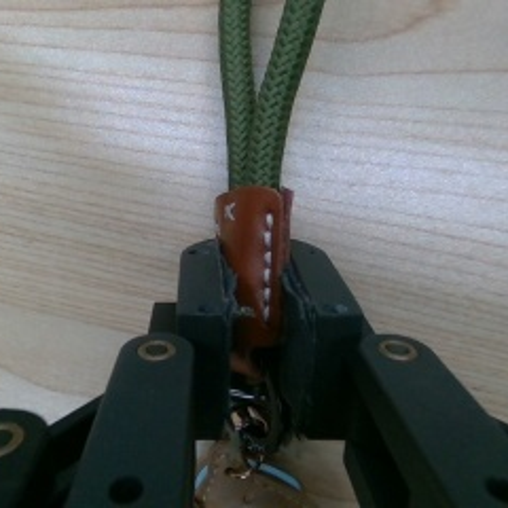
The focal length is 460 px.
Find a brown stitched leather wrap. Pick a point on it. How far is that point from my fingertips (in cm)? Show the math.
Where the fingertips would meet: at (249, 280), depth ≈ 11.2 cm
Brown stitched leather wrap: at (252, 210), depth ≈ 8.4 cm
Ahead = object depth - fingertip depth = 8.4 - 11.2 = -2.8 cm
Right of the fingertips ≈ -0.2 cm
Down from the fingertips ≈ -1.4 cm
Straight-line distance = sqrt(ahead^2 + right^2 + down^2) = sqrt((-2.8)^2 + (-0.2)^2 + (-1.4)^2) = 3.1 cm
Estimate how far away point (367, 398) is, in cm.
6.7
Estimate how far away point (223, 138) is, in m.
0.116
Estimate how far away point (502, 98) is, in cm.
10.7
